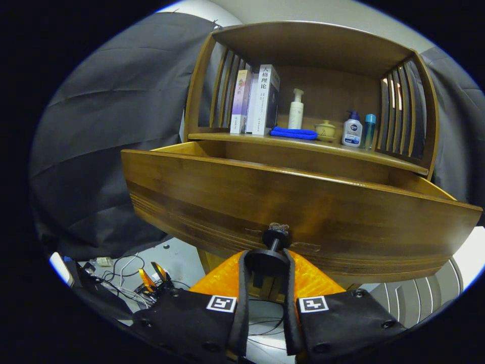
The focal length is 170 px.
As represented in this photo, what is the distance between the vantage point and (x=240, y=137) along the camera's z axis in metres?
0.309

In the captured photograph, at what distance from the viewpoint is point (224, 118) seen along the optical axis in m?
0.490

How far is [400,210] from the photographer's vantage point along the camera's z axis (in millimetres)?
85

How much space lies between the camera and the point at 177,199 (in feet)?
0.570

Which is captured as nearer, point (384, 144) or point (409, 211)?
point (409, 211)

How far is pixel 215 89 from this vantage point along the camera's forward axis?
1.316 feet

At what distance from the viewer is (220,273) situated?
0.095m

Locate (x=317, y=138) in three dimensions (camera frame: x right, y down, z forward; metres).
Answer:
(0.238, -0.164, 0.479)

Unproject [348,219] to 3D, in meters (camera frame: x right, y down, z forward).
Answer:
(0.082, 0.033, 0.108)

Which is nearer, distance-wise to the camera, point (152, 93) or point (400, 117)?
point (400, 117)

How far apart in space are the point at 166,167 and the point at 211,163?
6.2 centimetres

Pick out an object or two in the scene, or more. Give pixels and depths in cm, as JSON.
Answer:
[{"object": "countertop", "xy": [307, 146], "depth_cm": 26.4}, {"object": "round knob", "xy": [274, 236], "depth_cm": 13.2}, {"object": "drawer", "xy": [297, 212], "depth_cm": 12.4}]

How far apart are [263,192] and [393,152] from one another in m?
0.465

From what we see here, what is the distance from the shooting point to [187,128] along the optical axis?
1.167 feet

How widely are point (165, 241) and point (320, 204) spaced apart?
1125mm

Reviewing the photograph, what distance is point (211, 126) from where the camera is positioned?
1.433 feet

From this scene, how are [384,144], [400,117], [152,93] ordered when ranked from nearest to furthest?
[400,117], [384,144], [152,93]

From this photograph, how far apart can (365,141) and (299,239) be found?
19.50 inches
